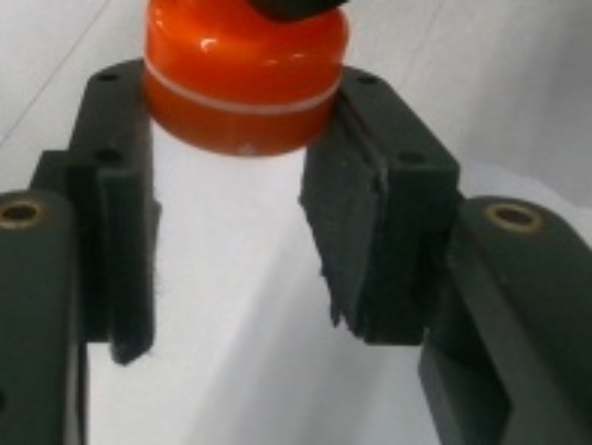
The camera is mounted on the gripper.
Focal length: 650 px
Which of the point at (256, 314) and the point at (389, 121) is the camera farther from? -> The point at (256, 314) is more distant.
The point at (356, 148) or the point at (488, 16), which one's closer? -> Should be the point at (356, 148).
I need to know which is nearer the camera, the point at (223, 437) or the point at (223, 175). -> The point at (223, 437) is the nearer one.
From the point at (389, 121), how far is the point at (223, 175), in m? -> The distance is about 0.083 m.
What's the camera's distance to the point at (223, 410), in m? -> It's about 0.135 m away.
